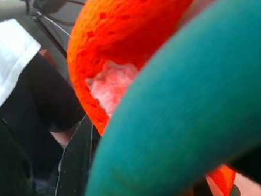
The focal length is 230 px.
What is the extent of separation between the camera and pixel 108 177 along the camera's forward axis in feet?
0.193

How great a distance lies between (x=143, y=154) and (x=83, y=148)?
0.022 m

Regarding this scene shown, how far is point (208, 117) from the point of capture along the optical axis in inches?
2.11

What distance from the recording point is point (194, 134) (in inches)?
2.15

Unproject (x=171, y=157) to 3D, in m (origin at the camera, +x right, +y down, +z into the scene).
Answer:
(0.009, 0.014, 0.056)

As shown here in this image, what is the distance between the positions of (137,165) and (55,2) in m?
0.380

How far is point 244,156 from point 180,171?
2.0cm

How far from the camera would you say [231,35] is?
5.1cm

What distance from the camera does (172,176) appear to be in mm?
58

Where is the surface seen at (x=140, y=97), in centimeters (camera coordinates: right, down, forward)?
(0.2, 0.0, 5.7)

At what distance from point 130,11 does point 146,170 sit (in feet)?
0.133

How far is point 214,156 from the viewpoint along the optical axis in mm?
59

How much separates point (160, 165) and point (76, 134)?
0.101 ft

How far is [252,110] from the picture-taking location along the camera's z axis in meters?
0.054

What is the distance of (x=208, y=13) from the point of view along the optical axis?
0.054m

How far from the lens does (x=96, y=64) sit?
0.219 feet

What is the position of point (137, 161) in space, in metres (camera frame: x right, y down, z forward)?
(0.002, 0.015, 0.056)

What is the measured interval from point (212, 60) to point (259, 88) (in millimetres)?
12
